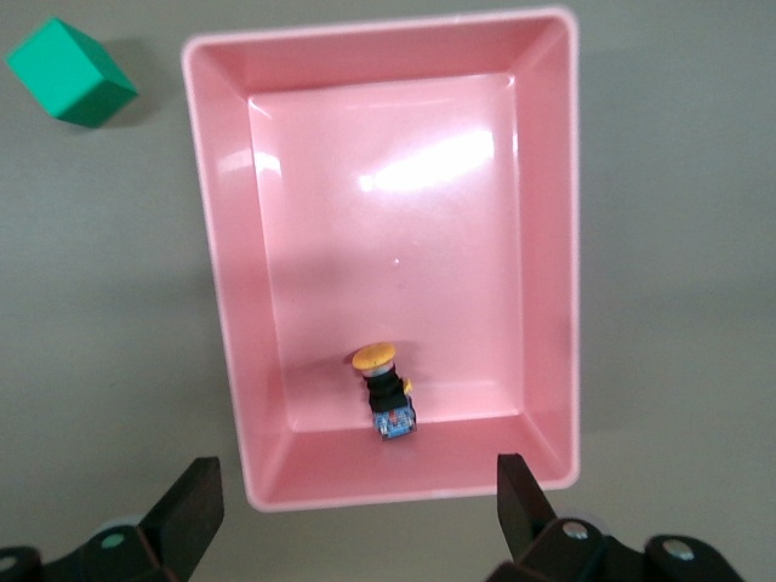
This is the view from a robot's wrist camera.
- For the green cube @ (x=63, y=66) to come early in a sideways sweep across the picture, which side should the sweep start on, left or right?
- left
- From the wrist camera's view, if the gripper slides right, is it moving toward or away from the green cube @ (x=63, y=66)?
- away from
